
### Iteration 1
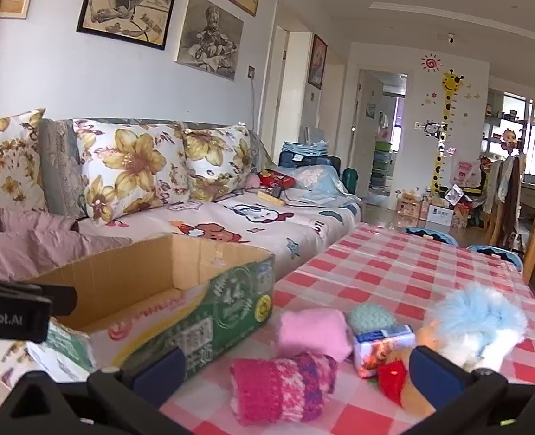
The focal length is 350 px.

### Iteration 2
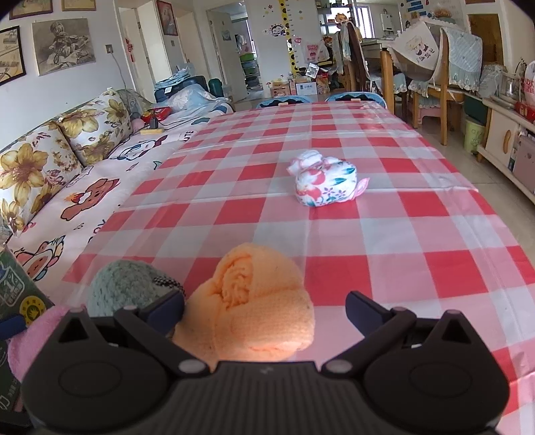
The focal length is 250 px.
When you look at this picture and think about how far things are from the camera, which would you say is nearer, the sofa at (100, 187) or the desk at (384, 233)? the desk
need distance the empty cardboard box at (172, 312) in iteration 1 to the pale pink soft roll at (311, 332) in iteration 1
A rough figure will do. 0.16 m
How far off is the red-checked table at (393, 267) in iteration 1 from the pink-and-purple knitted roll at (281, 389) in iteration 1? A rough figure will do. 0.57 m
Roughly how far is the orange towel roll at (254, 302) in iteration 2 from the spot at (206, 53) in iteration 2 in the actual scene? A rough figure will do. 4.25 m
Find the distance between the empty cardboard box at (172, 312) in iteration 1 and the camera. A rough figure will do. 0.30 m
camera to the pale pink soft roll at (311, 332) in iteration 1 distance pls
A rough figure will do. 0.36 m
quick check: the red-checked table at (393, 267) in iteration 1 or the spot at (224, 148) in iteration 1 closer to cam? the red-checked table at (393, 267) in iteration 1
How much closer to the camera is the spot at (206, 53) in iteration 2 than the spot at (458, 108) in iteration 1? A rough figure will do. 0.62 m
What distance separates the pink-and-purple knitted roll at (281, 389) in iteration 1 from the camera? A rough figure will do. 0.27 m
